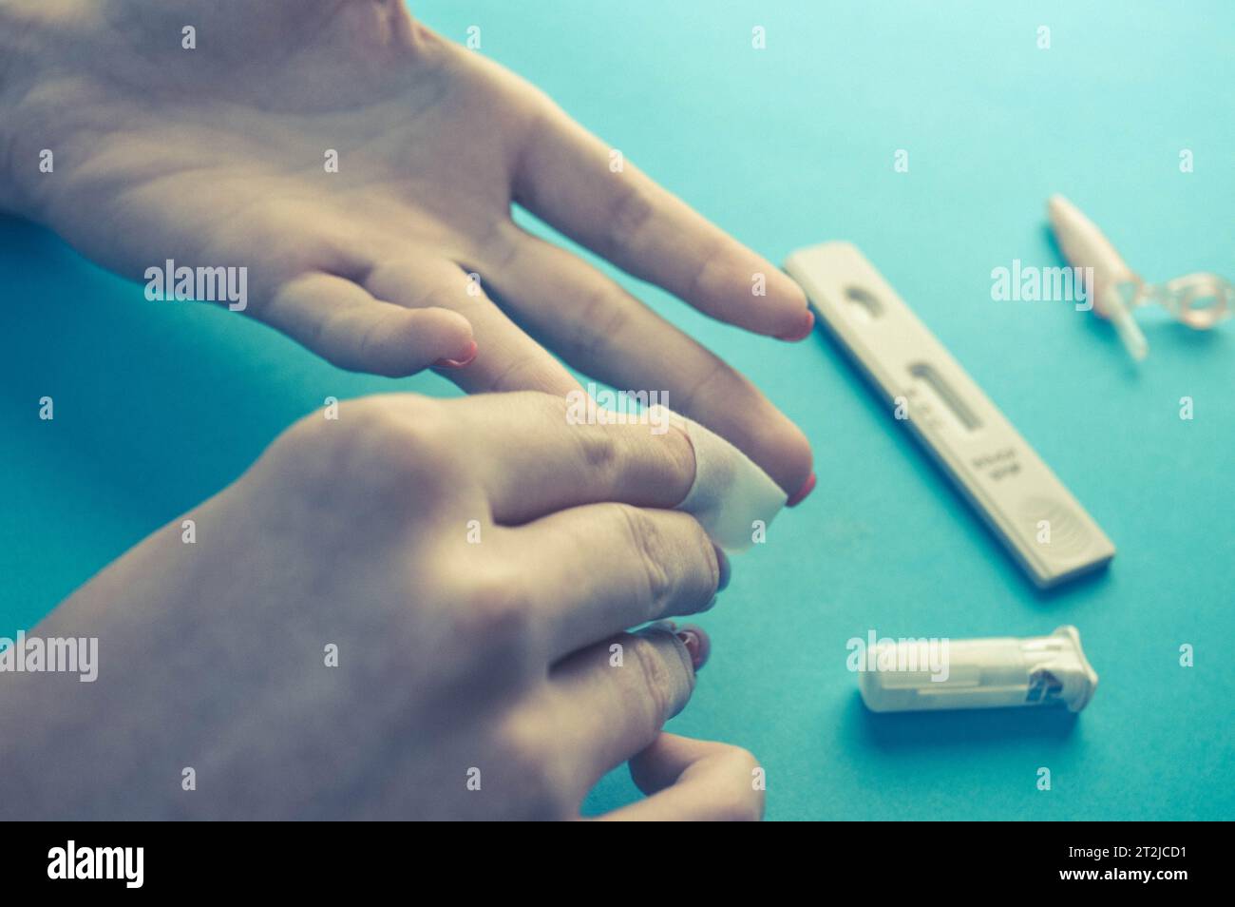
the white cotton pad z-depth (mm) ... 257
